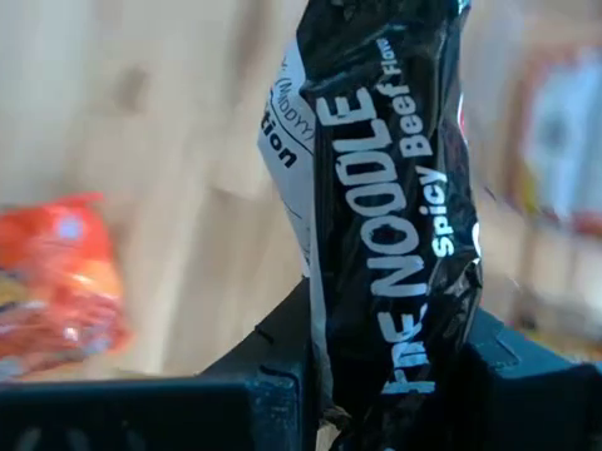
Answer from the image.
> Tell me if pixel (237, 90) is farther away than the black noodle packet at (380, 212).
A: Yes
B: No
A: Yes
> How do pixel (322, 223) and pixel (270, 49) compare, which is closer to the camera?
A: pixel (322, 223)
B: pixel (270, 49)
A: pixel (322, 223)
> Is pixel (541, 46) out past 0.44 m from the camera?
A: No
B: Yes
A: No
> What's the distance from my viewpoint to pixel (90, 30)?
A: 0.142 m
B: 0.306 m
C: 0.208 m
B: 0.306 m
